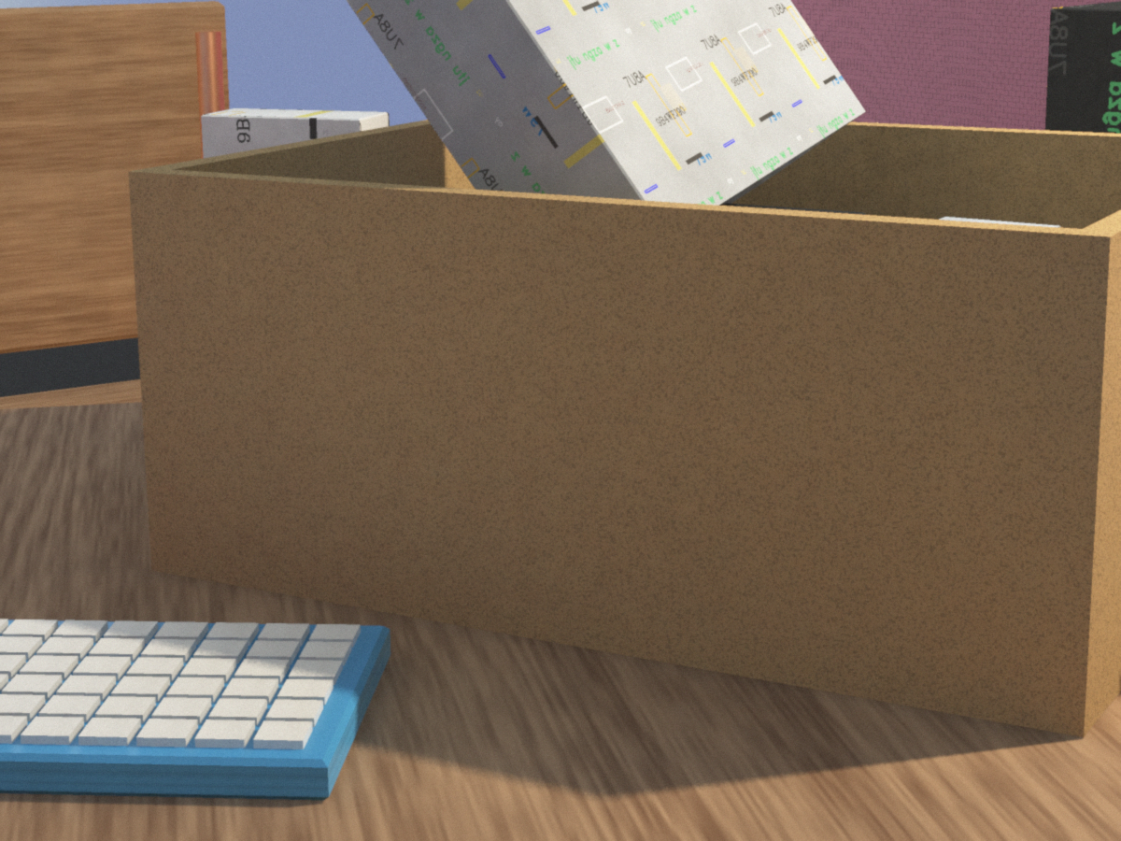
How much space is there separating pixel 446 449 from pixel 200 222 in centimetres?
13.9

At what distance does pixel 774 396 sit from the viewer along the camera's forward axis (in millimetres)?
740

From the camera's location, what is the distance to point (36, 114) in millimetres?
2108

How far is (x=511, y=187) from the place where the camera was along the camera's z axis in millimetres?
817

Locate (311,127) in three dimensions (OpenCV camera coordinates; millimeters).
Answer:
(-129, -152, 1093)

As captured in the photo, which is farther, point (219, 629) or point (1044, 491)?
point (219, 629)

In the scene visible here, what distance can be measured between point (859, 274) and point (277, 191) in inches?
9.52

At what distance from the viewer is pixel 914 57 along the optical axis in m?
5.099

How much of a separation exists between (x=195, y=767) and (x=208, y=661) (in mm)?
81

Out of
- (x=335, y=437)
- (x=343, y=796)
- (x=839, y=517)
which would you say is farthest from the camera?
(x=335, y=437)

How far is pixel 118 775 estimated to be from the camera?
670mm

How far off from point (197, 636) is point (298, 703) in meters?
0.080

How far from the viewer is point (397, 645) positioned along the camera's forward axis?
80.8 cm

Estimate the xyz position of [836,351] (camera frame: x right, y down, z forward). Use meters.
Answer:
(0.095, -0.024, 0.725)

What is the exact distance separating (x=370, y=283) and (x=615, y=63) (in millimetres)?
128

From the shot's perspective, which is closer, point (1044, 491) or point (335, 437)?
point (1044, 491)

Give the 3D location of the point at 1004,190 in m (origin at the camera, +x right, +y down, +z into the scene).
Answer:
(0.206, -0.107, 0.980)

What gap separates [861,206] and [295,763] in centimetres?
46.8

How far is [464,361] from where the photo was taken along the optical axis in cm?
80.0

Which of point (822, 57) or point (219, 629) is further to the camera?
point (822, 57)

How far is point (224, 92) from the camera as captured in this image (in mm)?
2207

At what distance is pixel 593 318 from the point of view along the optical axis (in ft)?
2.522

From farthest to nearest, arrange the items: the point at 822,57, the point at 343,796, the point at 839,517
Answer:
the point at 822,57 → the point at 839,517 → the point at 343,796
